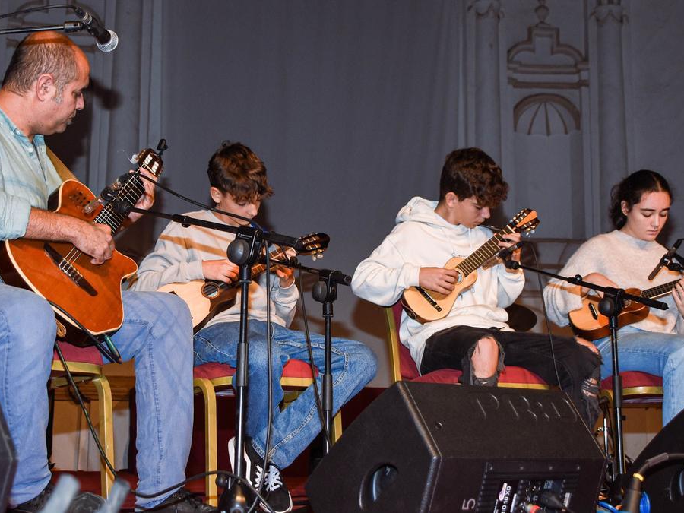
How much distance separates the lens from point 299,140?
5.28 meters

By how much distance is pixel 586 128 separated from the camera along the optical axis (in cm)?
586

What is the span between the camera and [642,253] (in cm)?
397

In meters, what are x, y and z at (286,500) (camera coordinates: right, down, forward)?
(-0.18, 0.79, 2.83)

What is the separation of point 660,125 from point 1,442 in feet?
17.4

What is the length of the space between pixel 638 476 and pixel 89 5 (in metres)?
4.45

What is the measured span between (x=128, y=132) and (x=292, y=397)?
2.36 meters

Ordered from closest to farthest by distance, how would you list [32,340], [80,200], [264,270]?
[32,340]
[80,200]
[264,270]

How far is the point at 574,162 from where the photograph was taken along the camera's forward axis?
5.98 m

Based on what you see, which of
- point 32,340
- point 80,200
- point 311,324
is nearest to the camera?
point 32,340

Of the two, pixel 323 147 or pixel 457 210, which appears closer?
pixel 457 210

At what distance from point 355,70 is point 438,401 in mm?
3773

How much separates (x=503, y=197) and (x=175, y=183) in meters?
2.07

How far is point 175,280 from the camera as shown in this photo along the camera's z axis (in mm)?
3211

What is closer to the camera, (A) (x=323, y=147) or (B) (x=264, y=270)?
(B) (x=264, y=270)

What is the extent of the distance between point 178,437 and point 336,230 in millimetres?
2876

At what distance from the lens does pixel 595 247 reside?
3.92 m

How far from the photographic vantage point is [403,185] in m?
5.37

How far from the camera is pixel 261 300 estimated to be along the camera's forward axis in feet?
11.2

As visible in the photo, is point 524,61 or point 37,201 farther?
point 524,61

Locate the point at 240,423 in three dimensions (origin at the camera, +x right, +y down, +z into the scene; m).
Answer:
(-0.26, 0.42, 2.22)

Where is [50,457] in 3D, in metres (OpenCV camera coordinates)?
(-1.40, 0.97, 4.21)

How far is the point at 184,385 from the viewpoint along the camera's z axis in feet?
8.44
